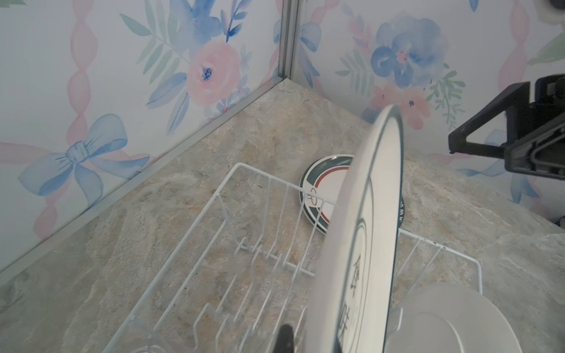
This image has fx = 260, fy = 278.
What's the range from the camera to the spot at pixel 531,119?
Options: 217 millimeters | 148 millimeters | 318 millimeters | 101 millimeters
217 millimeters
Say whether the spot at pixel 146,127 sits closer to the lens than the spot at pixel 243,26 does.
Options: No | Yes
Yes
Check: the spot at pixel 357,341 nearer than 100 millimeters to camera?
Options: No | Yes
No
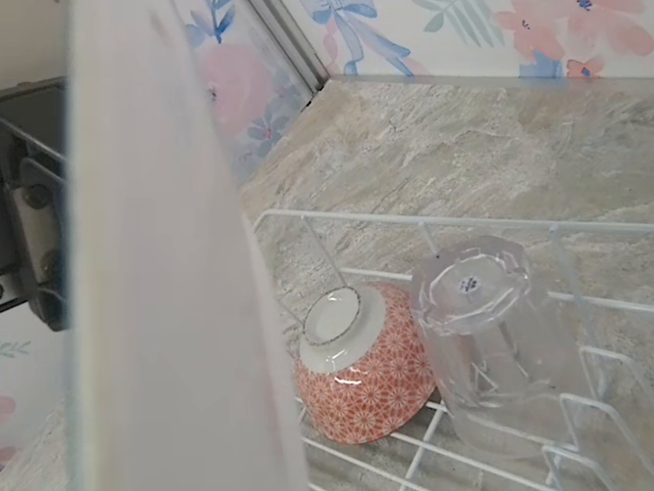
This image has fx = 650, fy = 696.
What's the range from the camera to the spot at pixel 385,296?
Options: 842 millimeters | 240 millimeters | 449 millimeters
449 millimeters
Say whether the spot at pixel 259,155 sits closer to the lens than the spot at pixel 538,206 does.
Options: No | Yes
No
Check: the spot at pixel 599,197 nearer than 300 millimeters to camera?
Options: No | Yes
No
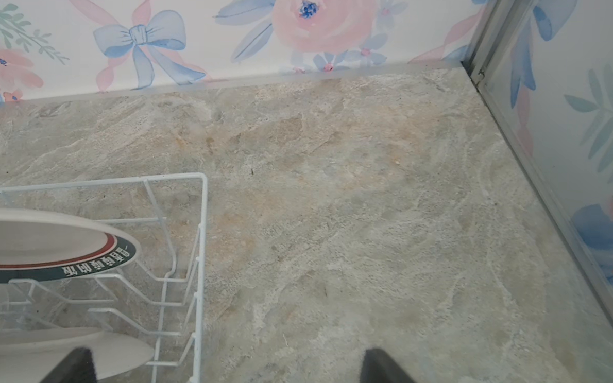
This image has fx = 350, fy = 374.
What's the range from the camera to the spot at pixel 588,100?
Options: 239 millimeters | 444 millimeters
444 millimeters
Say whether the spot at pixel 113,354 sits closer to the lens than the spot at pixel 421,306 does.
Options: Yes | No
Yes
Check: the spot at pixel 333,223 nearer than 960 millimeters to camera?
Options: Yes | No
Yes
